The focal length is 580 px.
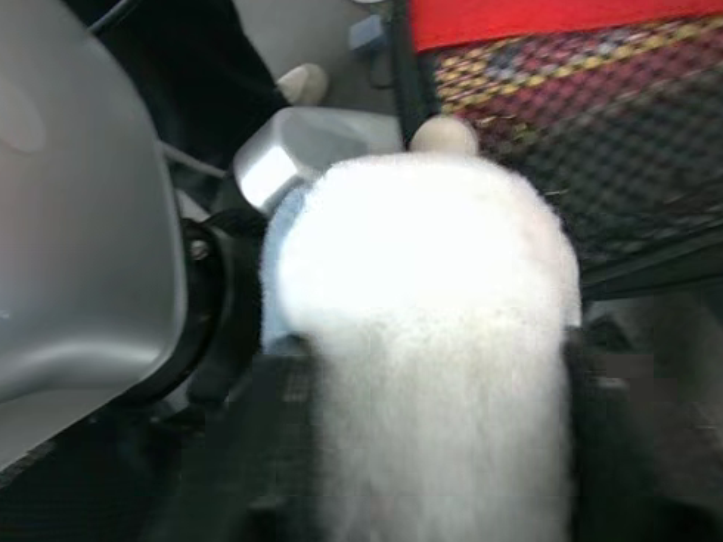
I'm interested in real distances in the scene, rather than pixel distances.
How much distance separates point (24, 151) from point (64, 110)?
21 millimetres

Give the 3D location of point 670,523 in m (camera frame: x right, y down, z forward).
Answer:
(0.032, 0.026, 0.060)

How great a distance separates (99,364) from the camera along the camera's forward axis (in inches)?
5.30

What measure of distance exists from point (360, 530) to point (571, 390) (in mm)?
34

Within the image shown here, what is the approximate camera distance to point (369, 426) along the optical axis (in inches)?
3.03

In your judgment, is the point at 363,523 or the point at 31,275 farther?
the point at 31,275

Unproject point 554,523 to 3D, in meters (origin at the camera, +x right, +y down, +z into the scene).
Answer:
(0.025, 0.033, 0.076)

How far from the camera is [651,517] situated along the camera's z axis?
0.06 meters

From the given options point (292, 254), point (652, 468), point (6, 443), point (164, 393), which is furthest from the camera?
point (164, 393)

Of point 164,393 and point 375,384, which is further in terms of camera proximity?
point 164,393

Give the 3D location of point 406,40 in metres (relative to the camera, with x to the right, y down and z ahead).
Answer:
(0.013, -0.068, 0.172)

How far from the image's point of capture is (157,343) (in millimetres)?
149

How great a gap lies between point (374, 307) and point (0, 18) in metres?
0.12

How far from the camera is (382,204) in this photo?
8.5 centimetres

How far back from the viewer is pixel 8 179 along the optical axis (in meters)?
0.11

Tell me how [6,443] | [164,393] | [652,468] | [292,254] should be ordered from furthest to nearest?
[164,393] → [6,443] → [292,254] → [652,468]

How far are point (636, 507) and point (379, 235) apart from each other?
46 millimetres

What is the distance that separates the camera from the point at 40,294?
114 millimetres

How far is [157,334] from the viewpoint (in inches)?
5.81

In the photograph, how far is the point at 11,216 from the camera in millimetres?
111

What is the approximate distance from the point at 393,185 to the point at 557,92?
0.09 meters

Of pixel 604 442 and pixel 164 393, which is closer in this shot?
pixel 604 442

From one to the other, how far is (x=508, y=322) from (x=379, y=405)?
0.02m
